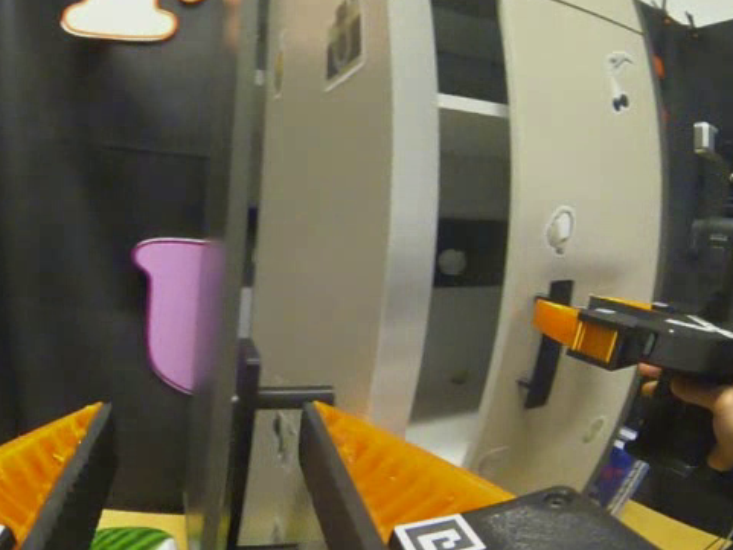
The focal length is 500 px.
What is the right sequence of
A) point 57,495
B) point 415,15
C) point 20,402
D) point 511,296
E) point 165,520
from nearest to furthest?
point 57,495 → point 415,15 → point 511,296 → point 20,402 → point 165,520

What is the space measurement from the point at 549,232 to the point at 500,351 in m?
0.13

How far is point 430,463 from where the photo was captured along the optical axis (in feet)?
0.39

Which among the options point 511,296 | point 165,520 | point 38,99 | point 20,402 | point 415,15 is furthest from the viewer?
point 165,520

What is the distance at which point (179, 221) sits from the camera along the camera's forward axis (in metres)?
0.63

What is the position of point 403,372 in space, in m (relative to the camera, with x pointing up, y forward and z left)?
(-0.033, 0.143, -0.012)

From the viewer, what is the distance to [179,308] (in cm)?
66.4

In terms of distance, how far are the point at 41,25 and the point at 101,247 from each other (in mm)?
384

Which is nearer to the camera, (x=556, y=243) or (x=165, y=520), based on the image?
(x=556, y=243)

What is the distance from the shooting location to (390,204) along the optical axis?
5.24 inches

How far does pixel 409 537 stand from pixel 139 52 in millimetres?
681

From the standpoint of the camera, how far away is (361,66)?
0.15 m

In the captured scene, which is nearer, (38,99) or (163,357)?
(38,99)

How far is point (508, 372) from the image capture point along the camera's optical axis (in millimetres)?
448

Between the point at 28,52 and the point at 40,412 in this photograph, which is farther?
the point at 40,412

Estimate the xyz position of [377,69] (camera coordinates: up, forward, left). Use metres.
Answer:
(0.069, 0.136, -0.006)

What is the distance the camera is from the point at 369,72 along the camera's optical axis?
0.14 meters

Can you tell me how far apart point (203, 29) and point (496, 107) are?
0.42 m

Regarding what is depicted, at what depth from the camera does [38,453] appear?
0.320 ft

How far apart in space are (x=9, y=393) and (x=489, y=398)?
2.271ft

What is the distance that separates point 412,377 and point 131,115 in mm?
598

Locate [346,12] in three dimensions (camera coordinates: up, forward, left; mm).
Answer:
(109, 158, 1)

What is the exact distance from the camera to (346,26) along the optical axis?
6.23 inches
